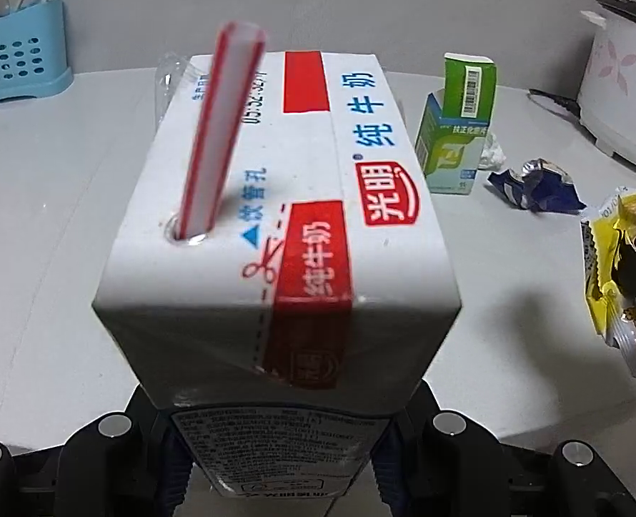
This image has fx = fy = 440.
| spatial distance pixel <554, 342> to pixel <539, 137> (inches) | 13.7 |
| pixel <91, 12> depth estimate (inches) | 18.8 |
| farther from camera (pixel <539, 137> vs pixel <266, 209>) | pixel <539, 137> |
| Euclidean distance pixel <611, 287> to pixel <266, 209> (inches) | 6.8 |
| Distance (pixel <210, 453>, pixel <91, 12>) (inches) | 24.3 |
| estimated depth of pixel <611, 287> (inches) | 6.4 |
